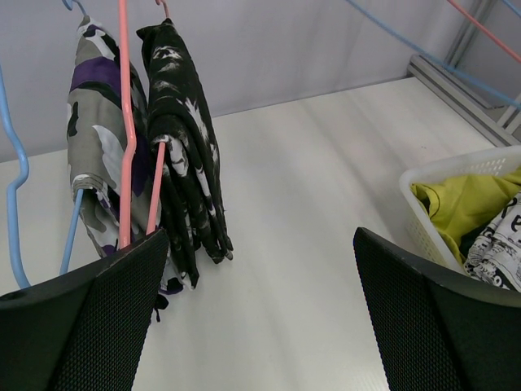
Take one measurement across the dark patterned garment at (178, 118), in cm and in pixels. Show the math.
Physical span ≈ 26.7 cm
Endpoints: (163, 21), (199, 244)
Span in pixels = √((199 - 163)² + (244 - 21)²) = 226 px
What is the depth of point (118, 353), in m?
0.099
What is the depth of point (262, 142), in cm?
67.0
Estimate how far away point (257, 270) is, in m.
0.502
